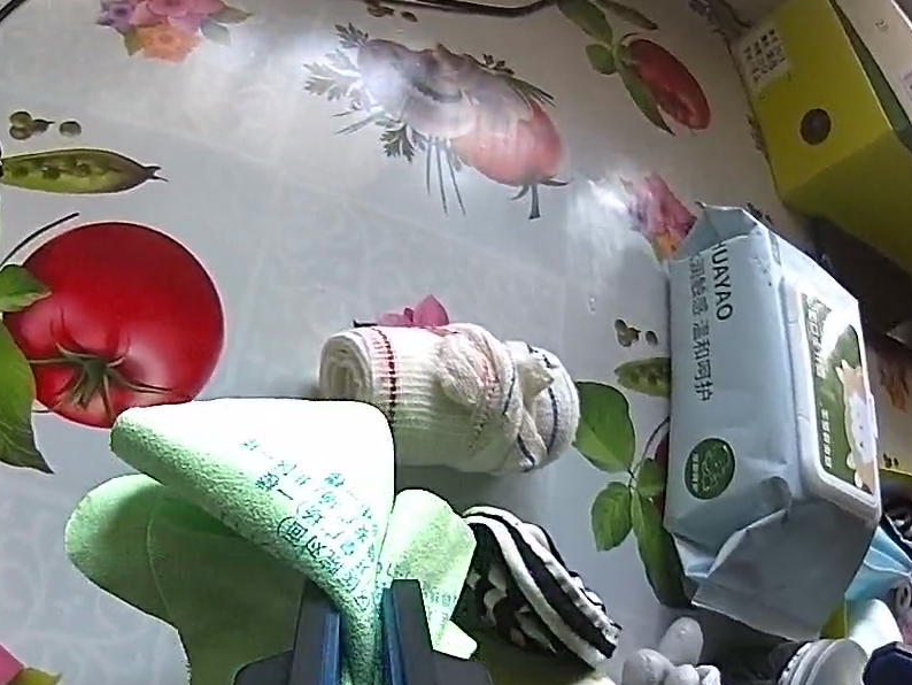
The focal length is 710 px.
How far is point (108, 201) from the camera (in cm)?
21.4
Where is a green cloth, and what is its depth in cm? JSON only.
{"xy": [252, 493], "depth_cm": 11.8}
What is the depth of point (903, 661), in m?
0.147
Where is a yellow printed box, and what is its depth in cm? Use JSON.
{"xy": [876, 146], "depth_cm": 31.1}
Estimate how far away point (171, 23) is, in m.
0.240
